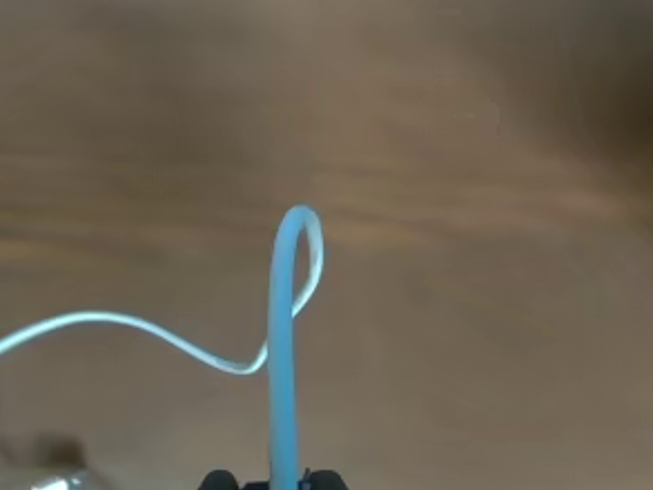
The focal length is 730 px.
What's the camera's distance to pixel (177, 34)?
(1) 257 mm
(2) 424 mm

2

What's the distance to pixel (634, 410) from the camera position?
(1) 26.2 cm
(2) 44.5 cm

2

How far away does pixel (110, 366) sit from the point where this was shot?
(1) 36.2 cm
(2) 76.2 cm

1

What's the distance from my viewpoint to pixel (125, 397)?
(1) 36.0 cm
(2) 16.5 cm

1

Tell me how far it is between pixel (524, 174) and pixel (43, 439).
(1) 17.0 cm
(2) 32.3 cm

2

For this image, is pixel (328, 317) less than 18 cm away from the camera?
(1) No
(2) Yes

1

